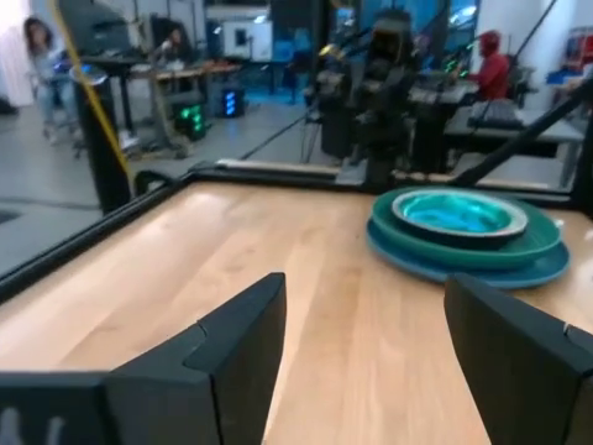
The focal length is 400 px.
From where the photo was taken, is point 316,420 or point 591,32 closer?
point 316,420

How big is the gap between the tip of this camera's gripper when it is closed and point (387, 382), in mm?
237

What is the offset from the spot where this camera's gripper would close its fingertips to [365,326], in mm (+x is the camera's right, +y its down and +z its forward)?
(47, 81, 273)

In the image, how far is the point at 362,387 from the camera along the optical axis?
1.015 ft

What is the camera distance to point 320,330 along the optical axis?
0.38 metres

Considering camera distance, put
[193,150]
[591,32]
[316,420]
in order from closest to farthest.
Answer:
1. [316,420]
2. [591,32]
3. [193,150]

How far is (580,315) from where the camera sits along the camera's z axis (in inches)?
15.35

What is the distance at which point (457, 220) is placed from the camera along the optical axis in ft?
1.88

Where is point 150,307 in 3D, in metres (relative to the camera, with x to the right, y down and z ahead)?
(-0.146, 0.085, 0.415)

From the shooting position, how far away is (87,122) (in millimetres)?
1598

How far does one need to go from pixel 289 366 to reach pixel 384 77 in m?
0.41

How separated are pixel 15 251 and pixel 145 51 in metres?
3.14

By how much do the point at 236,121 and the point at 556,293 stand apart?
5.92 meters

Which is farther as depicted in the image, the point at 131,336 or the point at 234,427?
the point at 131,336

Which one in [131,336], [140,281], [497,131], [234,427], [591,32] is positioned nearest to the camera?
[234,427]

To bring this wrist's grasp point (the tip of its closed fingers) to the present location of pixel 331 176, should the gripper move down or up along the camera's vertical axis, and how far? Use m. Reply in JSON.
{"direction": "up", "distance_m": 0.113}

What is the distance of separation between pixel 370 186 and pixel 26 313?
0.55 meters

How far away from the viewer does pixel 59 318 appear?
398 mm

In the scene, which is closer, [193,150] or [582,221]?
[582,221]

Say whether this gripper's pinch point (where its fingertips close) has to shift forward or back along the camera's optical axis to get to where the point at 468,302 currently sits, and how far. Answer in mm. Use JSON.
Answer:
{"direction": "back", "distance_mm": 22}

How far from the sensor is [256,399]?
0.08m

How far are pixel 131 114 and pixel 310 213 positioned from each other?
492.4 cm

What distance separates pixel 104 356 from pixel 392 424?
242mm

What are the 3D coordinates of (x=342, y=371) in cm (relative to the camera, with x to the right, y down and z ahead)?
(3.9, 12.2, 32.6)

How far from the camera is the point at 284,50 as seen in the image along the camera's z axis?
5.26 metres

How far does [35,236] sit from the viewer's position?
262.5 cm

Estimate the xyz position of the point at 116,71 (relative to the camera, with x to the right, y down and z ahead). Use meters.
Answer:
(-1.947, -1.650, 4.520)
